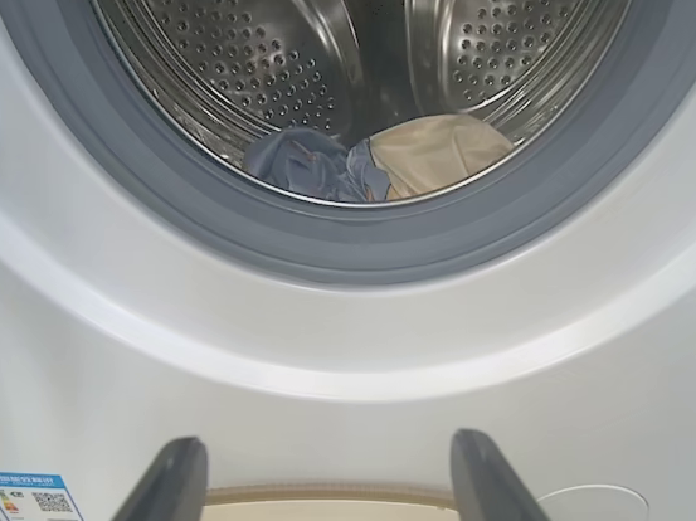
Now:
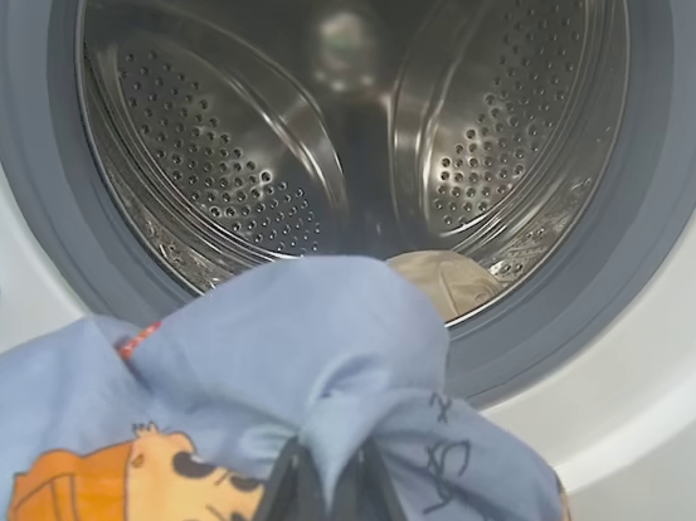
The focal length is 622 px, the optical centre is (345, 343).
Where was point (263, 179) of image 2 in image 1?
[274, 48]
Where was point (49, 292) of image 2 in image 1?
[50, 136]
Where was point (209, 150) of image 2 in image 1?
[216, 14]
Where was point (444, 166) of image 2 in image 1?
[466, 34]
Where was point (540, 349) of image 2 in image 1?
[548, 196]
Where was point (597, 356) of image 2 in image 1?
[607, 207]
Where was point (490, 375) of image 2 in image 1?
[495, 225]
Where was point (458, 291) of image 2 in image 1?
[472, 157]
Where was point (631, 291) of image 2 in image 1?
[646, 132]
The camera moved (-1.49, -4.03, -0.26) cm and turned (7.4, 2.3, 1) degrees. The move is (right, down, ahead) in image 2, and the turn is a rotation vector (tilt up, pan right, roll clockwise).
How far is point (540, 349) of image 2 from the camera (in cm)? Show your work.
In image 1: (548, 196)
Lens distortion: small
With the camera's turn undone = (548, 196) rotated by (-7.4, -2.3, -1) degrees = (515, 277)
Parallax in y = 277 - 349 = -72 px
Pixels from centre = 277 - 343 = -66 px
Depth = (focal length * move down - pixels from centre * move ahead) / parallax = (622 * (-4.03) - (-66) * (-0.26)) / (-72) = (-2506.66 - 17.16) / (-72) = -2523.82 / (-72) = 35.1 cm
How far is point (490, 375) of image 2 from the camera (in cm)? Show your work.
In image 1: (495, 225)
Lens distortion: small
With the camera's turn undone = (495, 225) rotated by (-7.4, -2.3, -1) degrees = (465, 305)
Parallax in y = 305 - 375 = -70 px
Pixels from centre = 305 - 343 = -38 px
Depth = (focal length * move down - pixels from centre * move ahead) / parallax = (622 * (-4.03) - (-38) * (-0.26)) / (-70) = (-2506.66 - 9.88) / (-70) = -2516.54 / (-70) = 36.0 cm
